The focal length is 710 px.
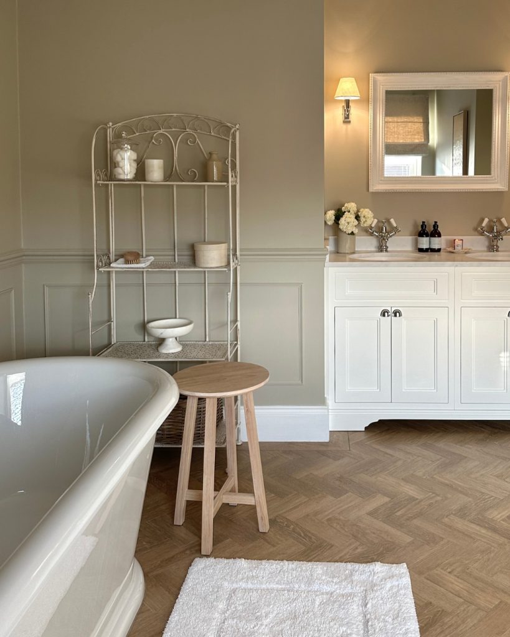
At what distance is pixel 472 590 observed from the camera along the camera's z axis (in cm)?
231

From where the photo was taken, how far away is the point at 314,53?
3412mm

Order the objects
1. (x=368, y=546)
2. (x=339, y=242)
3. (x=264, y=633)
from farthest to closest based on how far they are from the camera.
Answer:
(x=339, y=242)
(x=368, y=546)
(x=264, y=633)

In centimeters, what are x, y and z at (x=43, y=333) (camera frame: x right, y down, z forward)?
(-107, 7, 361)

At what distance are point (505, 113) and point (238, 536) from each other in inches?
114

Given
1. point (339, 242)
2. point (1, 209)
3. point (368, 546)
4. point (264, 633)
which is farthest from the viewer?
point (339, 242)

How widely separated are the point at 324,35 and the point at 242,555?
103 inches

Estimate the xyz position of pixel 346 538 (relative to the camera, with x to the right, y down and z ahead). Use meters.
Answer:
(0.34, 0.82, 2.66)

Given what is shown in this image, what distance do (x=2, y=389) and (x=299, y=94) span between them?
1.99 meters

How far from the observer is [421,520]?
279 centimetres

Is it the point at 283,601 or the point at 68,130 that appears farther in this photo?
the point at 68,130

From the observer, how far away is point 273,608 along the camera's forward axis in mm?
2221

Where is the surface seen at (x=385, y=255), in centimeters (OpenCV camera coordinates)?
(75, -36, 408)

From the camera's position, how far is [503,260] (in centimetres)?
372

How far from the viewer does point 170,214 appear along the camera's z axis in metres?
3.54

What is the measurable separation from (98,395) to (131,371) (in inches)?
6.0

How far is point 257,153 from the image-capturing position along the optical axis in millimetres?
3500

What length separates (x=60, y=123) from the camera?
347 cm

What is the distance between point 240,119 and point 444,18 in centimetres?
149

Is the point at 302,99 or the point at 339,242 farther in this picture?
the point at 339,242

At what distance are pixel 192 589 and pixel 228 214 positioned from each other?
187 cm

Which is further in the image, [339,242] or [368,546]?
[339,242]

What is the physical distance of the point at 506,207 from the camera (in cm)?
421
